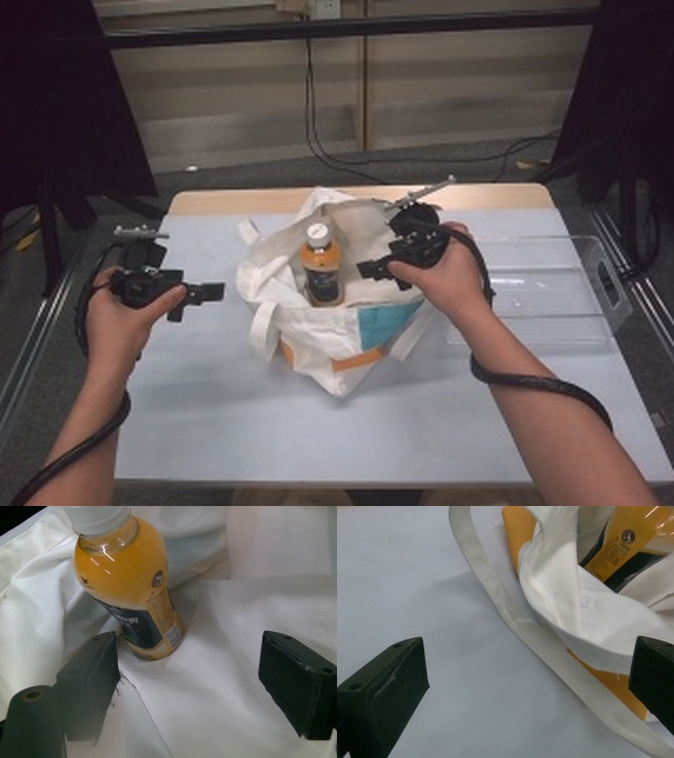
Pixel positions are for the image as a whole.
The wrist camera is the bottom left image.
the bottle @ x=126, y=579 vs the surface at x=265, y=548, which is further away
surface at x=265, y=548
camera to the surface at x=148, y=607 distance pls
I need it in inches. Digits only.
6.3
Calculate the distance from the surface at x=265, y=548 to the bottle @ x=126, y=579. I need it in inches. Digits only.
3.8
Estimate depth: the surface at x=262, y=611. I need it in inches. Digits only.
5.4
Estimate the distance from the camera to the surface at x=87, y=546. I need it in inches. Digits only.
4.9
Say the depth of the surface at x=98, y=579. I need it in inches. Digits only.
5.2
